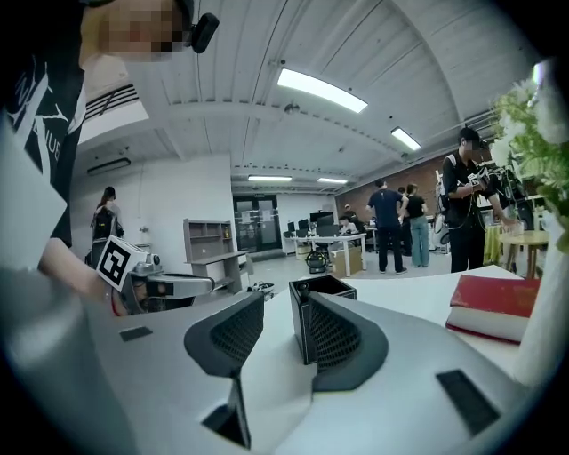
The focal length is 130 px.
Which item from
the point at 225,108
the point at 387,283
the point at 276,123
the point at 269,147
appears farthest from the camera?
the point at 269,147

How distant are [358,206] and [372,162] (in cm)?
180.2

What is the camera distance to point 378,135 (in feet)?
7.834

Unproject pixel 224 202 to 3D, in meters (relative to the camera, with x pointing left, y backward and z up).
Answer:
(1.255, -2.631, 0.506)

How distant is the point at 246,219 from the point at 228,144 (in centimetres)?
272.4

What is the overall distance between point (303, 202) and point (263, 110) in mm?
3805

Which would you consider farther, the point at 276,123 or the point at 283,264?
the point at 283,264

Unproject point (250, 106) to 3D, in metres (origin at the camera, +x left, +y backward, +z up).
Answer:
(0.508, -1.548, 1.764)

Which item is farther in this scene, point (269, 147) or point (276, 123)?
point (269, 147)

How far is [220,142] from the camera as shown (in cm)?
229.0

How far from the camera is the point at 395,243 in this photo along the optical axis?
76.37 inches

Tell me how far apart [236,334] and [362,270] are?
3034mm

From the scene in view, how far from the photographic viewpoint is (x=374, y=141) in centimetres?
256.8

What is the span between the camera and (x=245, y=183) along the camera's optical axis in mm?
4073

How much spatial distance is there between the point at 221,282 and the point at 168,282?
7.126ft

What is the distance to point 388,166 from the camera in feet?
12.337

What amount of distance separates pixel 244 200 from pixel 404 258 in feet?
16.820

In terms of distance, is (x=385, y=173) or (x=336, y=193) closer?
(x=385, y=173)

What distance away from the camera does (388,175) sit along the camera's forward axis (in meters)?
3.797

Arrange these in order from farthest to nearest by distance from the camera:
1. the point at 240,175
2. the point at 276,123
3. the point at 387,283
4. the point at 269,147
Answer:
the point at 240,175
the point at 269,147
the point at 276,123
the point at 387,283

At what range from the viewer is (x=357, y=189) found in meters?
4.901

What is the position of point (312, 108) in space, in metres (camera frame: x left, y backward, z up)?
(-0.452, -1.774, 1.938)

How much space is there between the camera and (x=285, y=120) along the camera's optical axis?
179.2 cm
